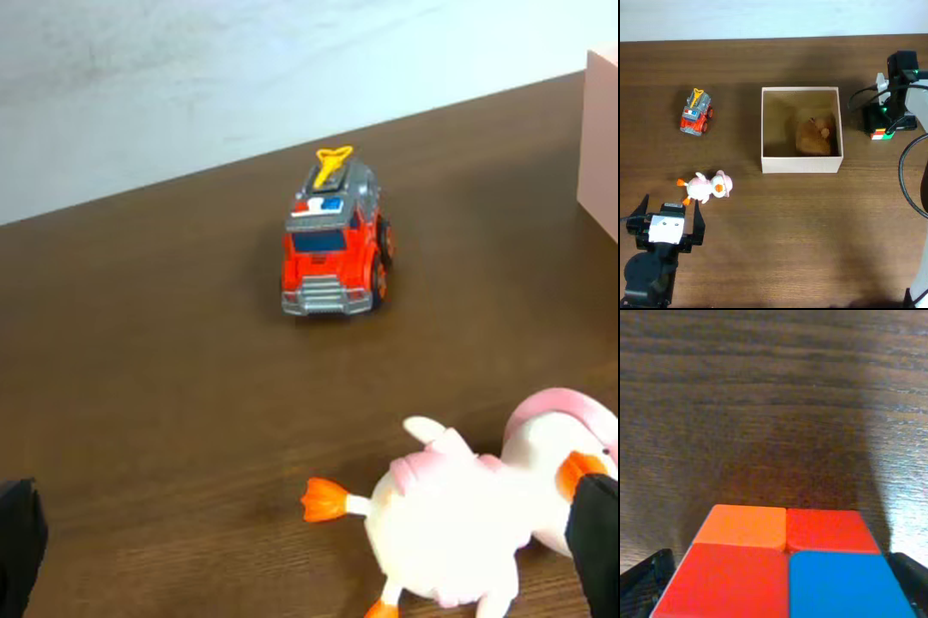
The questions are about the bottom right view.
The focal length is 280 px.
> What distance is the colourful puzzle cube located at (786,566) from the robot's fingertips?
3.4 centimeters
